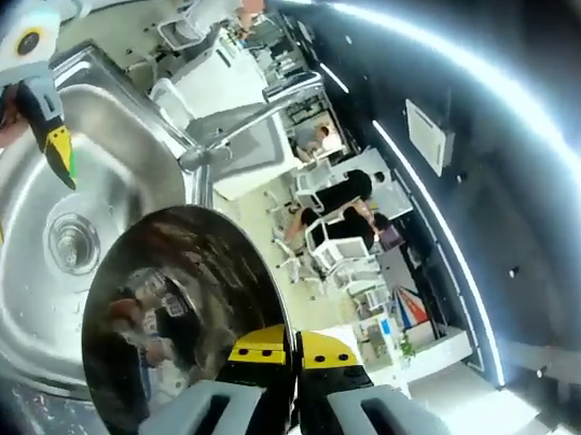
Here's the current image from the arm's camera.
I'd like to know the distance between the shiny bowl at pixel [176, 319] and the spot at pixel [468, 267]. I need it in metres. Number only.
4.50

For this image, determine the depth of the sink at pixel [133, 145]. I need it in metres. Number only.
0.37

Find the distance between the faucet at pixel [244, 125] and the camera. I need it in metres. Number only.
0.40

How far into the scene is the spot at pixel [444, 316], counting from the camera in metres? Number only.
4.25

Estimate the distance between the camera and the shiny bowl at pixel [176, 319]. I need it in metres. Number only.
0.17

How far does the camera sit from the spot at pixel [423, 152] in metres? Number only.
3.17

